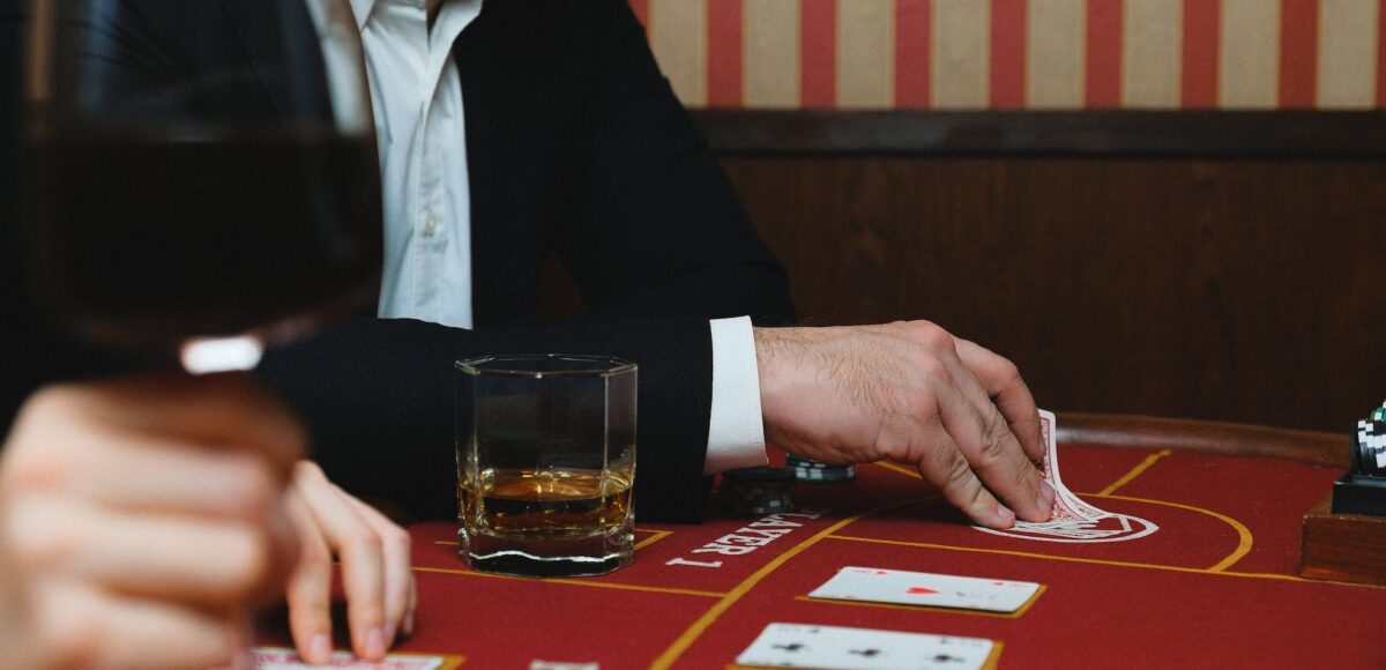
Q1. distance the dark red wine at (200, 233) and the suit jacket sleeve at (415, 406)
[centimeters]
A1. 44.9 cm

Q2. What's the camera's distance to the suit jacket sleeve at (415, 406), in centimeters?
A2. 102.2 cm

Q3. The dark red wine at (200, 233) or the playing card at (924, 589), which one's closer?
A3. the dark red wine

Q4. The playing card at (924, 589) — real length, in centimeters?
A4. 8.8 cm

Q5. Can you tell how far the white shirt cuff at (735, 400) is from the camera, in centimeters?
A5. 103.5 cm

